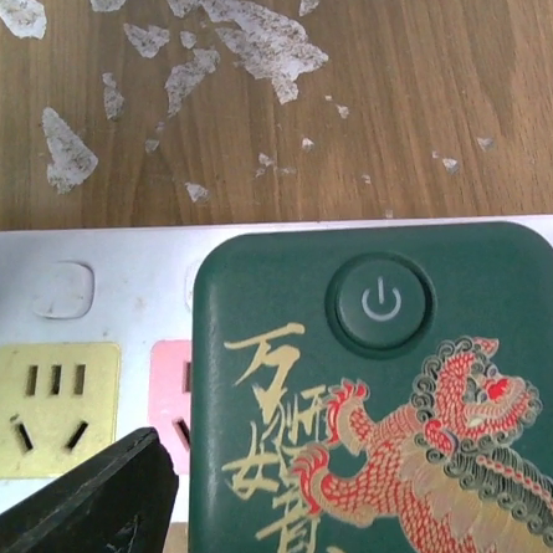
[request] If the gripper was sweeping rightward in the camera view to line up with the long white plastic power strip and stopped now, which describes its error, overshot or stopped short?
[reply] Overshot.
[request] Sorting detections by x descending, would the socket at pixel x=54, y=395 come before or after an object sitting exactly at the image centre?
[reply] After.
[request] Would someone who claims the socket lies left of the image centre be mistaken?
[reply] No.
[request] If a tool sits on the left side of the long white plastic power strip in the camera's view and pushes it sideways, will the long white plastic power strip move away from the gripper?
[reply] No.
